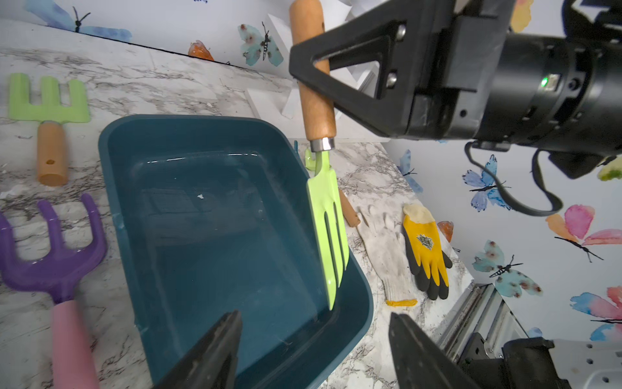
Determine the lateral and vertical displacement of the end effector required to align it with the plain wooden handle at <305, 14> in the gripper's own frame. Answer: 0.5 cm to the left, 11.7 cm up
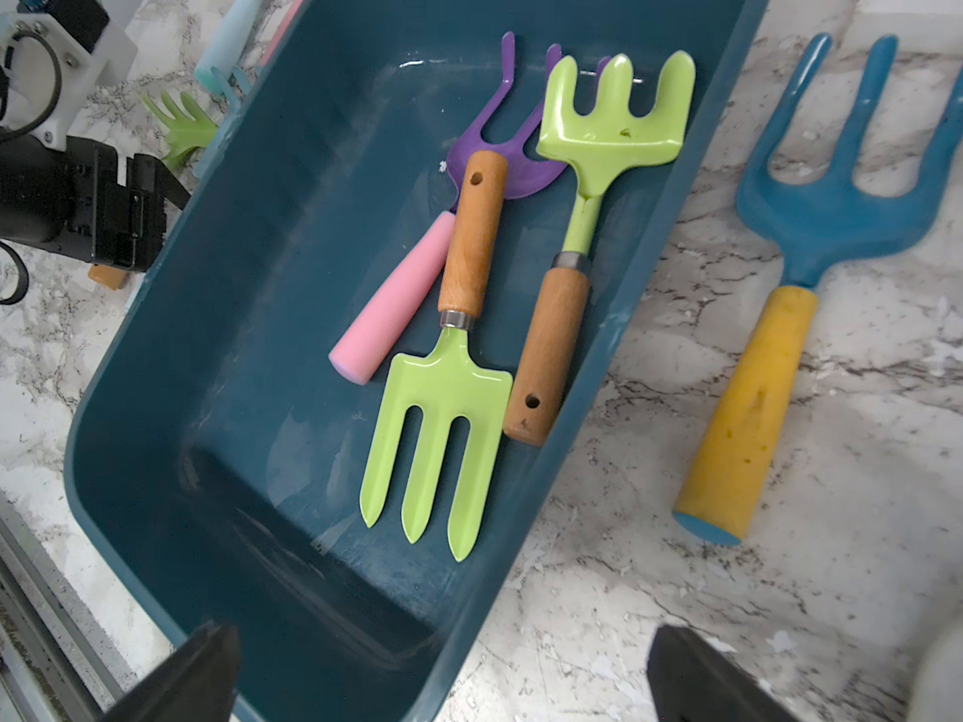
Determine the lateral and vertical displacement of the end effector required to align it with the blue fork at <828, 223> in the gripper's own frame. Answer: 16.6 cm to the right, 6.5 cm up
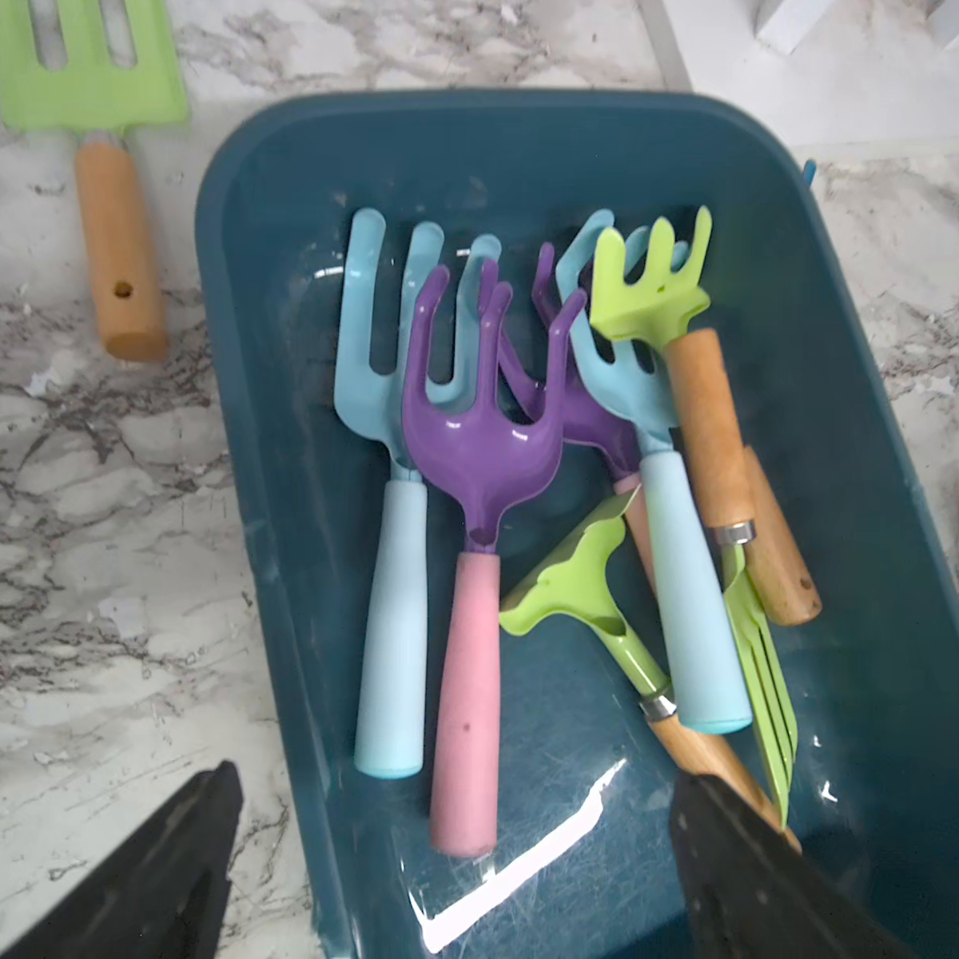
Determine the lateral and vertical displacement of the end effector required to align it with the wooden handle at <117, 228> in the gripper's own frame. Answer: 12.5 cm to the left, 7.9 cm up
